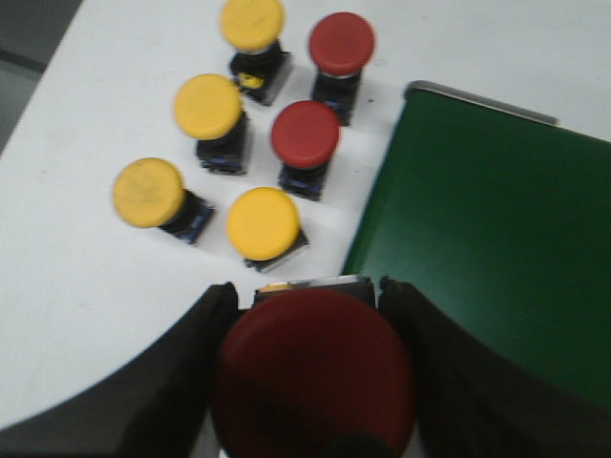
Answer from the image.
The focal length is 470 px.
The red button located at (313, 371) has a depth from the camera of 3.3 inches.
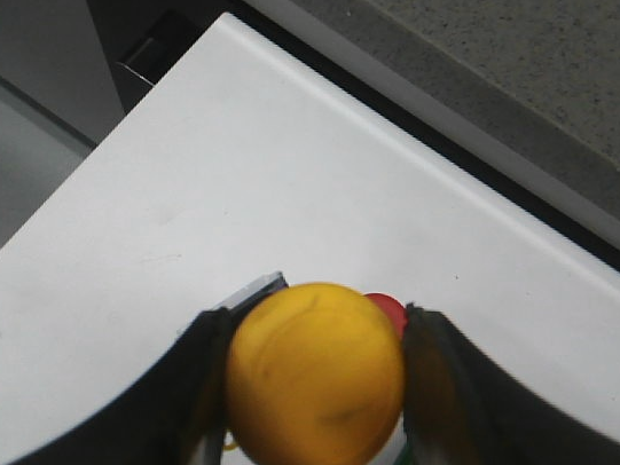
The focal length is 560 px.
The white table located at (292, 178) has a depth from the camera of 15.7 inches.
